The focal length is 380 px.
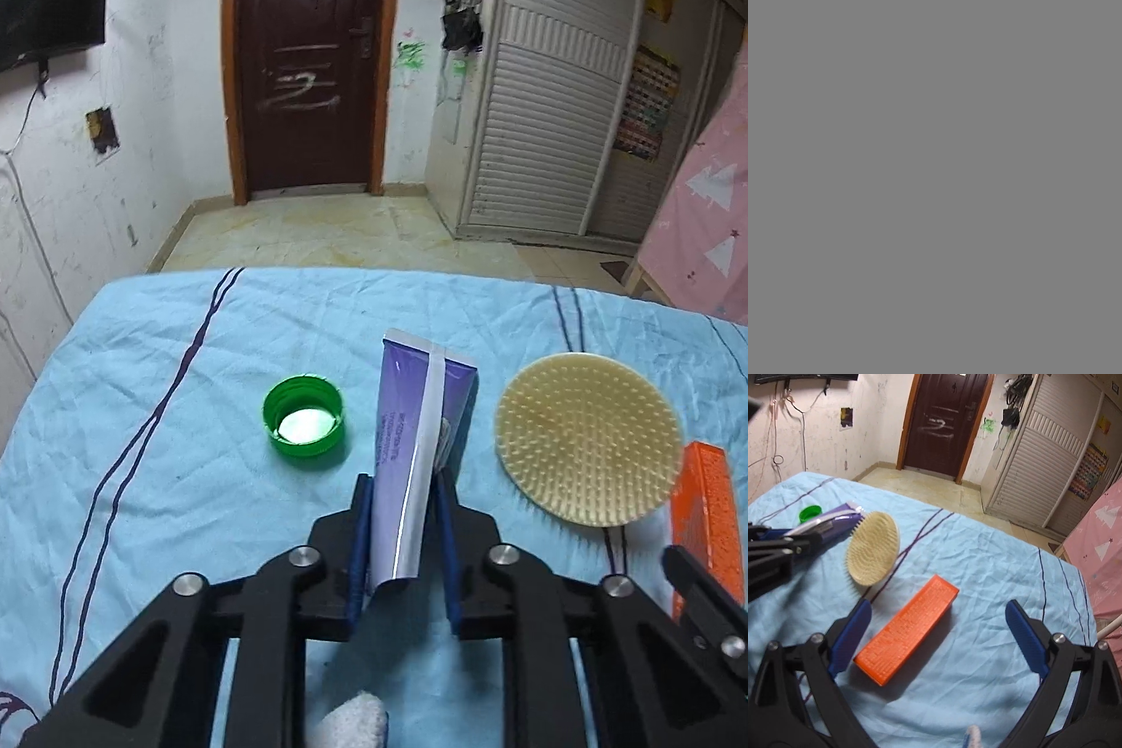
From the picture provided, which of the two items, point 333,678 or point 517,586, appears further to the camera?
point 333,678

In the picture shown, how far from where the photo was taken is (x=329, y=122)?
5.969 ft

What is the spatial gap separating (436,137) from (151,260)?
1.612 meters

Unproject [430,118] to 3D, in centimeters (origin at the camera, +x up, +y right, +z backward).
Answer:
(148.9, 29.2, -180.9)

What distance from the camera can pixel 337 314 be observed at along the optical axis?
19.9 cm

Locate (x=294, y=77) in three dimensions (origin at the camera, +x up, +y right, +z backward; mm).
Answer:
(1635, -472, -1582)

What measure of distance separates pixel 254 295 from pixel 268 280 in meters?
0.016

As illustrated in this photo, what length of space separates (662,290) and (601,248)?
0.804 meters

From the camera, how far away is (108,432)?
0.475 ft

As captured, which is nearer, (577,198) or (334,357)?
(334,357)

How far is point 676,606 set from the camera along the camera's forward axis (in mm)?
92

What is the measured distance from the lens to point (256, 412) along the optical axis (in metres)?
0.156

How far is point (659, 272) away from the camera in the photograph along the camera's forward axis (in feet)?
3.899

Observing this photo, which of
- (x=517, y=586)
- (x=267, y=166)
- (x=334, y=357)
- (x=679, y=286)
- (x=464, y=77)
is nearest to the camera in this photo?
(x=517, y=586)

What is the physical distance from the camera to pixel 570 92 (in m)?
1.194

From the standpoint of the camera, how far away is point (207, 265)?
1616 mm

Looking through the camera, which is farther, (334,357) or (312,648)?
(334,357)

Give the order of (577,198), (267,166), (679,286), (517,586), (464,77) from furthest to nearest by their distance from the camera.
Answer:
1. (267,166)
2. (577,198)
3. (464,77)
4. (679,286)
5. (517,586)

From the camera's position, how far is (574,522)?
0.409 feet

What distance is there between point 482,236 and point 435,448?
6.251 feet

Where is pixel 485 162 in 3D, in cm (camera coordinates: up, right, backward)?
(97.8, 49.1, -148.9)

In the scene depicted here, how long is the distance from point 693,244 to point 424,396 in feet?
5.083

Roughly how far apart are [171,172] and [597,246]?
2461 millimetres
